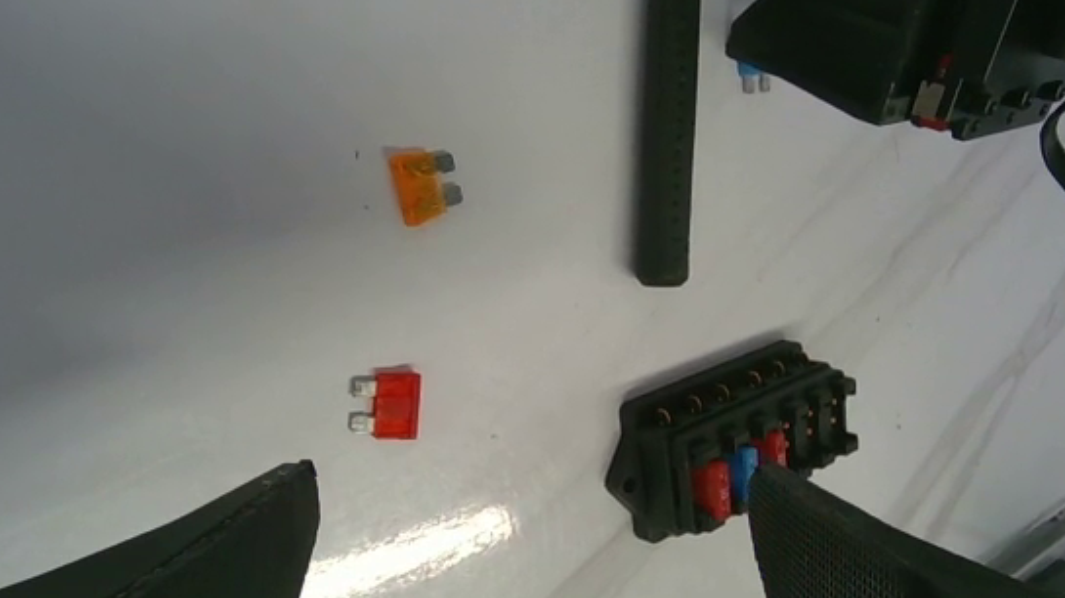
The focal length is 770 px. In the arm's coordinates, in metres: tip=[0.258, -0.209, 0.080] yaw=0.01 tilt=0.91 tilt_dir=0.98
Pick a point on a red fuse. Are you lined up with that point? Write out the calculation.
Red fuse: at (395, 389)
Going straight down, the gripper lands at: (348, 409)
Error right in the picture ≈ 0.013 m
Error up in the picture ≈ 0.005 m
Picture right, in the arm's axes = (cos(yaw), sin(yaw)) = (cos(0.01), sin(0.01)) = (1.000, 0.010)
Picture up, in the arm's axes = (-sin(yaw), cos(yaw)) = (-0.010, 1.000)
Move = error right × picture right + error up × picture up = 0.013 × (1.000, 0.010) + 0.005 × (-0.010, 1.000) = (0.013, 0.005) m
Target = tip + move = (0.258, -0.209) + (0.013, 0.005) = (0.271, -0.204) m
Length of the move = √(0.013² + 0.005²) = 0.014 m
Lined up (within 0.02 m)? 0.014 < 0.02, so yes
